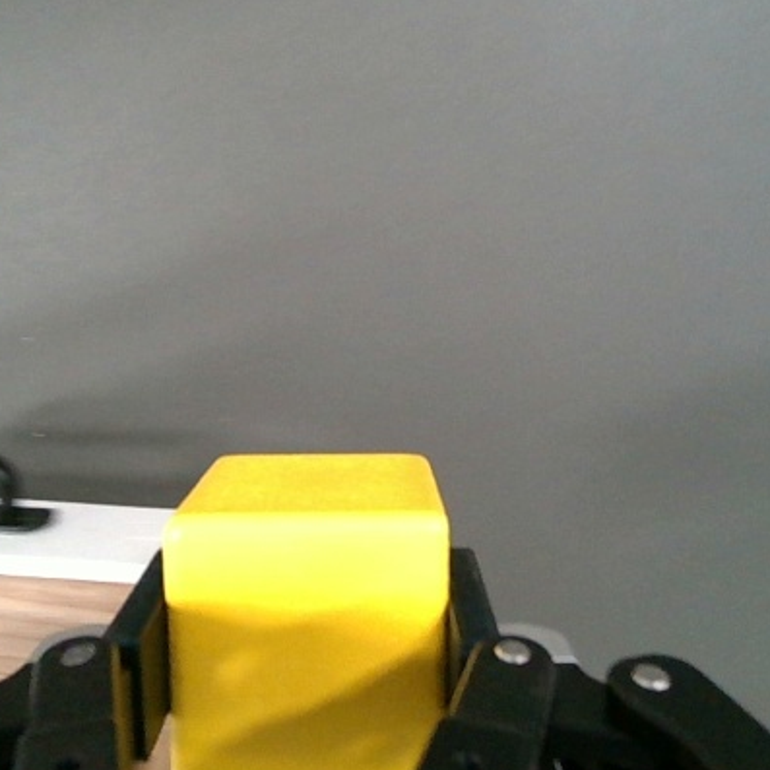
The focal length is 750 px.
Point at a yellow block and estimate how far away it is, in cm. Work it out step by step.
Pixel: (307, 590)
Endpoints: (170, 622), (444, 618)
Span in pixels = √((444 − 170)² + (622 − 618)²) = 274 px
Actual span ≈ 4.7 cm
Depth = focal length × actual span ÷ span in pixels = 750 × 4.7 ÷ 274 = 12.9 cm
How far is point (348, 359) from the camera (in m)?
0.513
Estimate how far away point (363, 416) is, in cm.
51.6
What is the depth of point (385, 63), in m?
0.493
